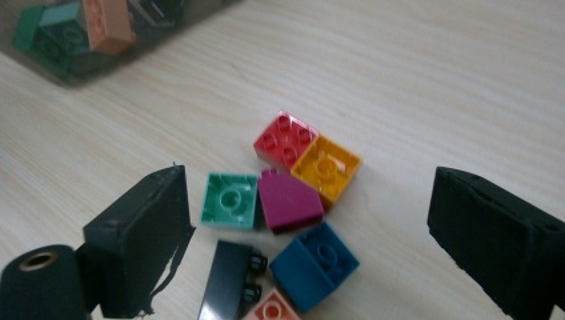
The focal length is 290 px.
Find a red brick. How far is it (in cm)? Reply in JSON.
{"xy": [285, 138], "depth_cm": 18.7}
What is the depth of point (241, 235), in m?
0.185
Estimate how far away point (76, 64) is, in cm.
22.3
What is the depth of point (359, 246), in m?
0.177
